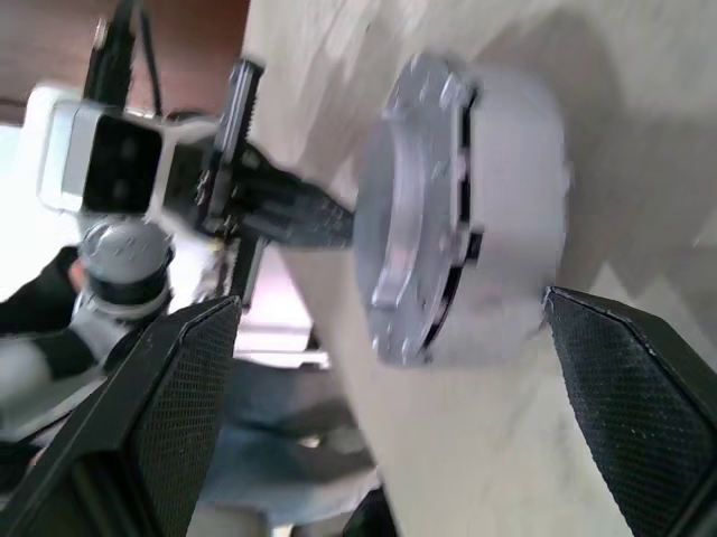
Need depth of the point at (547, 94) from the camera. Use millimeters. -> 104 millimeters
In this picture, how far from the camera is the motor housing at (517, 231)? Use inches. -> 3.7 inches
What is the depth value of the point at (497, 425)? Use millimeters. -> 140 millimeters
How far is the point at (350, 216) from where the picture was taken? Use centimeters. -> 18.9 centimeters
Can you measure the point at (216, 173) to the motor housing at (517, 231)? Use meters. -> 0.125 meters
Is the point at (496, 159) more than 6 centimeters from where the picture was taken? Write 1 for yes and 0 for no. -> 1
